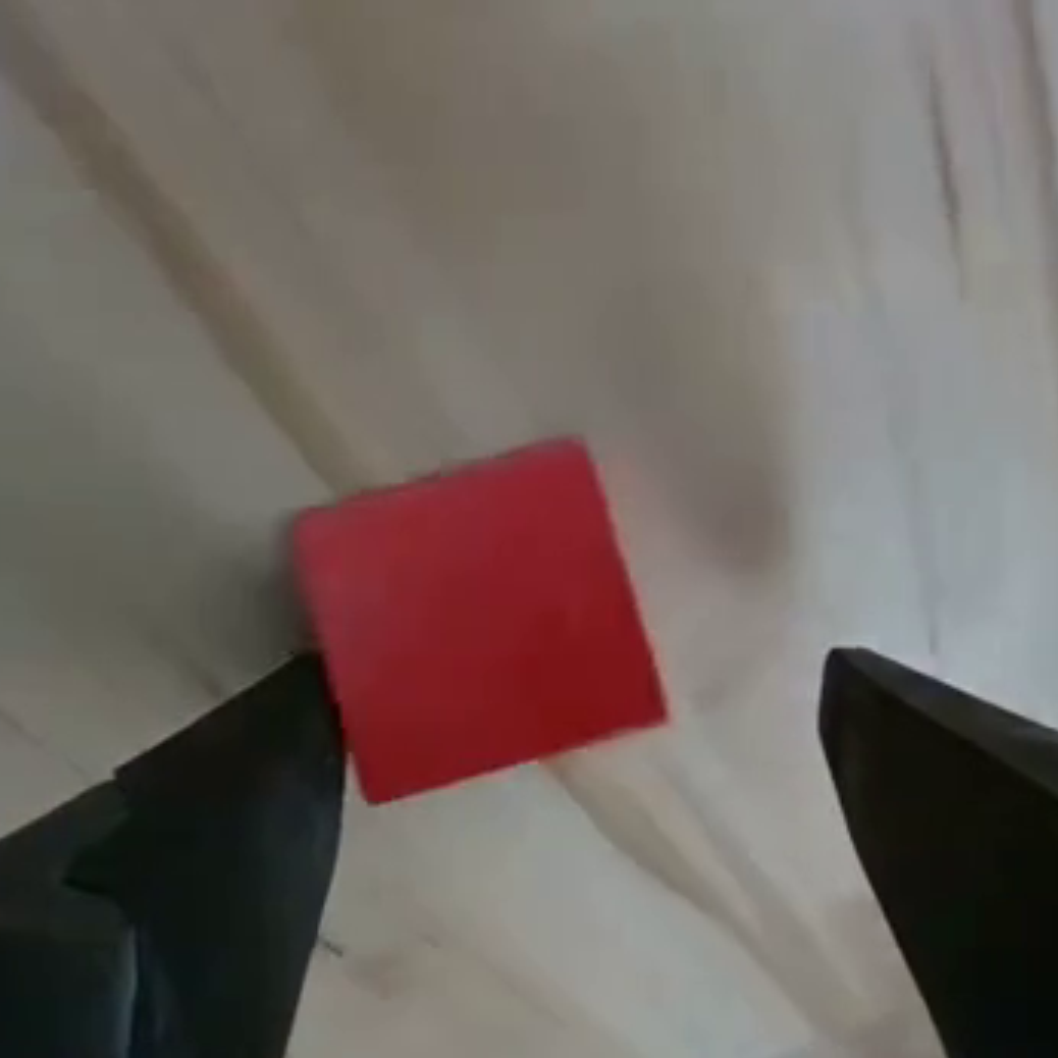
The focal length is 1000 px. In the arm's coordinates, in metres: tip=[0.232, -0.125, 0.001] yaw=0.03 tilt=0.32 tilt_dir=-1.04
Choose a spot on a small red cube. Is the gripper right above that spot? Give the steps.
Small red cube: at (481, 616)
Where the gripper would land: (602, 693)
Gap right in the picture ≈ -0.014 m
Gap up in the picture ≈ 0.013 m
Picture right, in the arm's axes = (cos(yaw), sin(yaw)) = (cos(0.03), sin(0.03)) = (1.000, 0.030)
Picture up, in the arm's axes = (-sin(yaw), cos(yaw)) = (-0.030, 1.000)
Move = gap right × picture right + gap up × picture up = -0.014 × (1.000, 0.030) + 0.013 × (-0.030, 1.000) = (-0.014, 0.013) m
New position = tip + move = (0.232, -0.125) + (-0.014, 0.013) = (0.218, -0.112) m
Distance to move = √((-0.014)² + 0.013²) = 0.019 m
Lined up (within 0.02 m)? 0.019 < 0.02, so yes
